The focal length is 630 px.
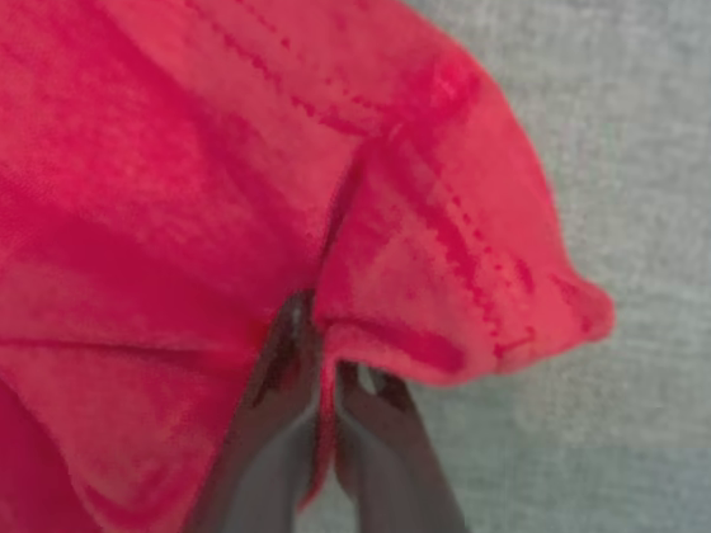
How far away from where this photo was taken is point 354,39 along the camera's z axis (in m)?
0.084

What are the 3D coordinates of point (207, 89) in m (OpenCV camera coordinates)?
(-0.020, -0.024, 0.083)

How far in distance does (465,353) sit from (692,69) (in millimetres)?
53

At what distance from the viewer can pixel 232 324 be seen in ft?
0.306

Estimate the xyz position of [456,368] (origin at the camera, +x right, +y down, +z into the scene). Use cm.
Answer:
(1.5, 1.5, 9.2)

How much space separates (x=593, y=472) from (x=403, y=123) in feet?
0.222

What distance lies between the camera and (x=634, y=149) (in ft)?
0.312

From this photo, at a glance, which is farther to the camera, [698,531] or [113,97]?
[698,531]

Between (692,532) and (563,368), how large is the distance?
0.135 feet

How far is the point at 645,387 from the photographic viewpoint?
4.14 inches

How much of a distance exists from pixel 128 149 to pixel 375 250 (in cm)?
3.8

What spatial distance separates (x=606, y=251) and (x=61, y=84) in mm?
84

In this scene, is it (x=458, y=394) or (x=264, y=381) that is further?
(x=458, y=394)

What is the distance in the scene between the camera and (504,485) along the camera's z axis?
10.8cm

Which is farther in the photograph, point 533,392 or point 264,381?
point 533,392

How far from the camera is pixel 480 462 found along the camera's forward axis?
0.350 ft

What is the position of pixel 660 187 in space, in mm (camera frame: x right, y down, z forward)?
(46, -12, 97)

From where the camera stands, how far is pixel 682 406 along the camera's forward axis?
10.7cm

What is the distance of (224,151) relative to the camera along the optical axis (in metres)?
0.085

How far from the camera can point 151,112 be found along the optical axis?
0.084 meters
